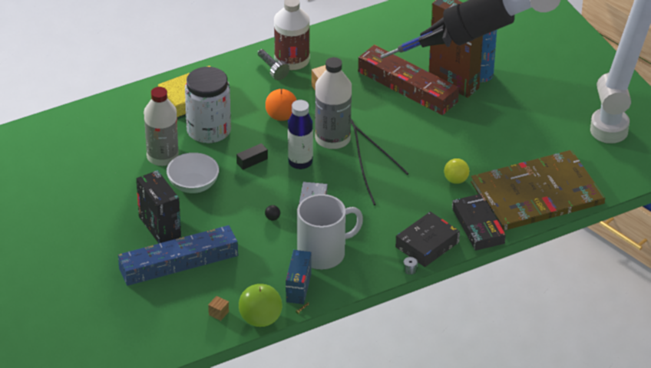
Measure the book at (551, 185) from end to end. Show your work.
Real size ≈ 20.5 cm
Endpoints: (487, 203), (590, 175)
Size in pixels = √((590 - 487)² + (203 - 175)²) = 107 px
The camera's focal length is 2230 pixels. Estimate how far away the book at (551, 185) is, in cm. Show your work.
Depth = focal length × real size / size in pixels = 2230 × 20.5 / 107 = 427.2 cm
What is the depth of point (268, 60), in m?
4.313
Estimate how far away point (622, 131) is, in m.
4.162
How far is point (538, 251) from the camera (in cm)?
511.0
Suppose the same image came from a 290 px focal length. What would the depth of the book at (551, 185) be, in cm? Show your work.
Depth = focal length × real size / size in pixels = 290 × 20.5 / 107 = 55.6 cm
